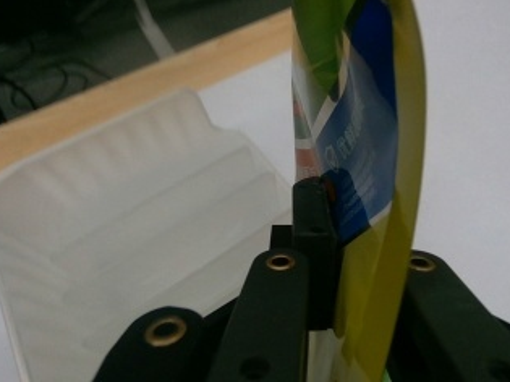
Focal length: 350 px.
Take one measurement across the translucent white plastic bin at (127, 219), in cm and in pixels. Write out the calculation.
Physical size ≈ 15.4 cm
Edge pixels: (0, 302), (260, 154)
Apparent size = √((260 - 0)² + (302 - 154)²) = 299 px
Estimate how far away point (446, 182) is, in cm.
27.7
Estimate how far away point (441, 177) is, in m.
0.280
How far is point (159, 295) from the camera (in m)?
0.218
